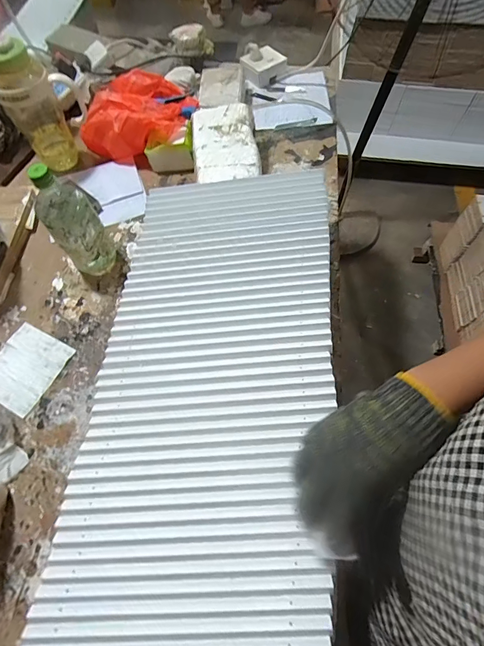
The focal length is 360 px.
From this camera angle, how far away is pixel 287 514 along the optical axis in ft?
1.220

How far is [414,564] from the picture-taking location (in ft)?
0.925

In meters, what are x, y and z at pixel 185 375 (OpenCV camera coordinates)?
(-0.072, 0.067, 0.461)

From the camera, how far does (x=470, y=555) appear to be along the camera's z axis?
0.216m

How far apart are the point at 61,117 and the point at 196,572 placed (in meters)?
0.894

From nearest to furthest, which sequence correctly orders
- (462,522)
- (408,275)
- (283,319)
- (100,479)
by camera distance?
(462,522)
(100,479)
(283,319)
(408,275)

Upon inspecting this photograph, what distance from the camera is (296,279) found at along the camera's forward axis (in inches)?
20.06

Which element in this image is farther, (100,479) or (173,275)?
(173,275)

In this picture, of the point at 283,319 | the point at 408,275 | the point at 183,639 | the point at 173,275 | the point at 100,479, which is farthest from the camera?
the point at 408,275

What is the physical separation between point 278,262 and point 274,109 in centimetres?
50.4

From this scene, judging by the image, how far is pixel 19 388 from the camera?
1.926 ft

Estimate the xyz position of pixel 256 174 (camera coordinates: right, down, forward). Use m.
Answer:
(0.025, -0.257, 0.626)

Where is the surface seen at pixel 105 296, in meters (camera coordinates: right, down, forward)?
(-0.250, -0.049, 0.662)

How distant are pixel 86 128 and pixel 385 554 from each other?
96.5cm

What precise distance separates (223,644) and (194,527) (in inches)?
3.94

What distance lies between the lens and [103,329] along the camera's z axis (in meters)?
0.629

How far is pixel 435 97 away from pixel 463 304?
0.997 m

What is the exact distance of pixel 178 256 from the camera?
55.4 centimetres

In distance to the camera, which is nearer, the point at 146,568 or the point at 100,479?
the point at 146,568

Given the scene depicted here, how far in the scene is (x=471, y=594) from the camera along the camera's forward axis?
211 mm

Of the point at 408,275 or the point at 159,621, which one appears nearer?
the point at 159,621

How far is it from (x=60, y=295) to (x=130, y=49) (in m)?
0.699

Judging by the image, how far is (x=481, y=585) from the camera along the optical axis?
204 millimetres
